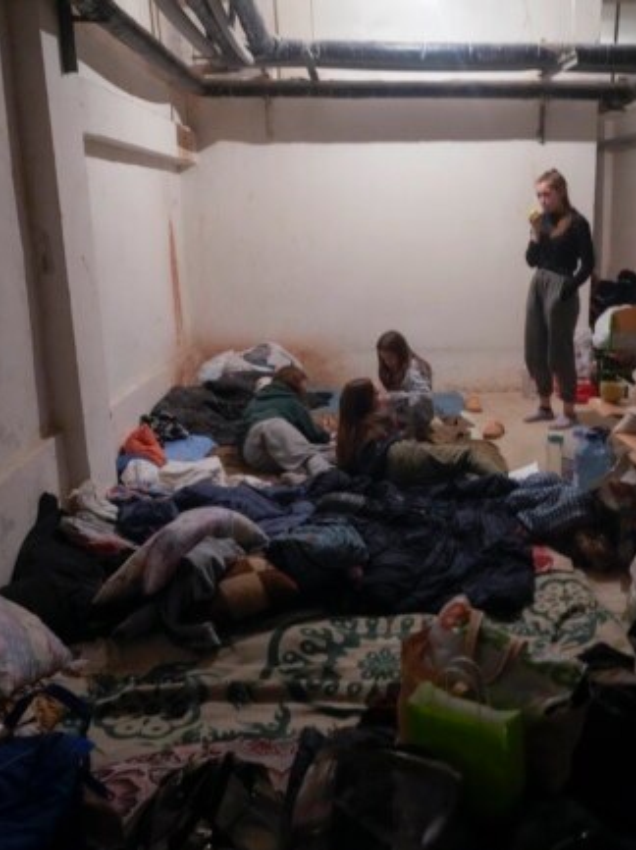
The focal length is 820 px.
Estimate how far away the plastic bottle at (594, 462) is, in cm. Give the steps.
Endpoints: (594, 427), (592, 489)
Physical size ≈ 28.0 cm
Size in the image = √((594 − 592)² + (489 − 427)²) = 62 px
Distance = focal length × physical size / size in the image = 820 × 28.0 / 62 = 370.3 cm
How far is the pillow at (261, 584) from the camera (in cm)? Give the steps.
Endpoints: (216, 591), (298, 591)
Physical size ≈ 28.1 cm
Size in the image = 298 − 216 = 82 px
Distance = focal length × physical size / size in the image = 820 × 28.1 / 82 = 281.0 cm
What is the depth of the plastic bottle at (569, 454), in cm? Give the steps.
Endpoints: (572, 427), (568, 479)
Physical size ≈ 25.4 cm
Size in the image = √((572 − 568)² + (479 − 427)²) = 52 px
Distance = focal length × physical size / size in the image = 820 × 25.4 / 52 = 400.5 cm
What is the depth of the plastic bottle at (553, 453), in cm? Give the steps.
Endpoints: (555, 431), (553, 473)
Physical size ≈ 22.0 cm
Size in the image = √((555 − 553)² + (473 − 431)²) = 42 px
Distance = focal length × physical size / size in the image = 820 × 22.0 / 42 = 429.5 cm
